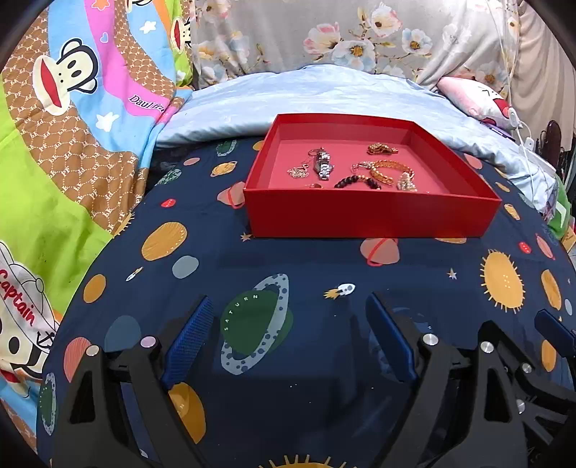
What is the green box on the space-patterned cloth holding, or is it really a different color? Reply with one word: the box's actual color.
Red
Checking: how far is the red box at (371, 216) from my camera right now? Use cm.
16.3 centimeters
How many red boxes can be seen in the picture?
There is one red box.
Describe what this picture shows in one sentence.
A red open box holding jewelry sits on a dark blue space-patterned cloth, with black and blue gripper fingers in the foreground and colorful cartoon fabric to the left.
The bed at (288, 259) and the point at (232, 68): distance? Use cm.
115.1 centimeters
